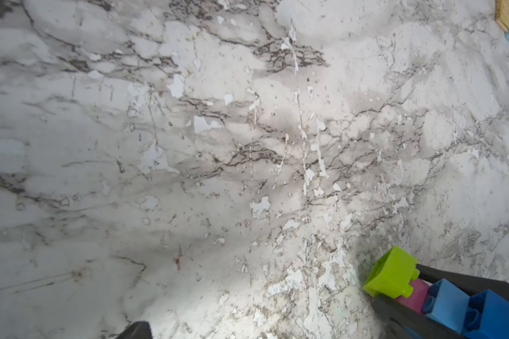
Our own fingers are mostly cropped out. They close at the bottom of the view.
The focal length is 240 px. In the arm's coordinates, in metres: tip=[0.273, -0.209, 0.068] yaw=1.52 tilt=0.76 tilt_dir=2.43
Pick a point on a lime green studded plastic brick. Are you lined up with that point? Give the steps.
Lime green studded plastic brick: at (394, 271)
Where the gripper would land, going straight down: (215, 296)
Offset right in the image ≈ 0.125 m
Offset up in the image ≈ 0.007 m
Image right, in the arm's axes = (cos(yaw), sin(yaw)) = (cos(1.52), sin(1.52)) = (0.051, 0.999)
Image up, in the arm's axes = (-sin(yaw), cos(yaw)) = (-0.999, 0.051)
Move = offset right * image right + offset up * image up = 0.125 * (0.051, 0.999) + 0.007 * (-0.999, 0.051) = (-0.001, 0.125) m
New position = tip + move = (0.273, -0.209) + (-0.001, 0.125) = (0.272, -0.084) m
Length of the move = sqrt((-0.001)^2 + 0.125^2) = 0.125 m
Lined up (within 0.02 m)? 0.125 >= 0.02, so no
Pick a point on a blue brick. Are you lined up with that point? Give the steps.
Blue brick: at (494, 328)
Where the gripper would land, going straight down: (215, 296)
Offset right in the image ≈ 0.150 m
Offset up in the image ≈ -0.019 m
Image right, in the arm's axes = (cos(yaw), sin(yaw)) = (cos(1.52), sin(1.52)) = (0.051, 0.999)
Image up, in the arm's axes = (-sin(yaw), cos(yaw)) = (-0.999, 0.051)
Move = offset right * image right + offset up * image up = 0.150 * (0.051, 0.999) + (-0.019) * (-0.999, 0.051) = (0.027, 0.149) m
New position = tip + move = (0.273, -0.209) + (0.027, 0.149) = (0.300, -0.060) m
Length of the move = sqrt(0.027^2 + 0.149^2) = 0.151 m
Lined up (within 0.02 m)? 0.151 >= 0.02, so no
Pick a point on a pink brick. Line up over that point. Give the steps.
Pink brick: at (413, 302)
Where the gripper would land, going straight down: (215, 296)
Offset right in the image ≈ 0.136 m
Offset up in the image ≈ -0.013 m
Image right, in the arm's axes = (cos(yaw), sin(yaw)) = (cos(1.52), sin(1.52)) = (0.051, 0.999)
Image up, in the arm's axes = (-sin(yaw), cos(yaw)) = (-0.999, 0.051)
Move = offset right * image right + offset up * image up = 0.136 * (0.051, 0.999) + (-0.013) * (-0.999, 0.051) = (0.020, 0.135) m
New position = tip + move = (0.273, -0.209) + (0.020, 0.135) = (0.293, -0.074) m
Length of the move = sqrt(0.020^2 + 0.135^2) = 0.136 m
Lined up before the move (within 0.02 m)? 0.136 >= 0.02, so no
